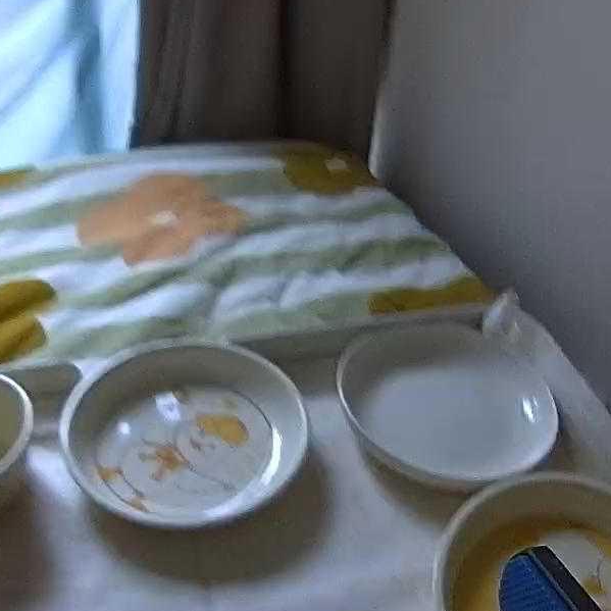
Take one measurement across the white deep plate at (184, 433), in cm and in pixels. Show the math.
Physical span ≈ 17.8 cm
Edge pixels: (60, 435), (308, 435)
Span in the image = 308 - 60 = 248 px
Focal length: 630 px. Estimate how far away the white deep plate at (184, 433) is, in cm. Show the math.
Distance = focal length · physical span / span in the image = 630 · 17.8 / 248 = 45.2 cm
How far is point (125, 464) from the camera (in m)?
0.447
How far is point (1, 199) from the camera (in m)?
1.112
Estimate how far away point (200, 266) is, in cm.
97.8
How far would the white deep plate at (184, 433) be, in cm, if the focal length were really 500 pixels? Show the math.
Distance = focal length · physical span / span in the image = 500 · 17.8 / 248 = 35.9 cm
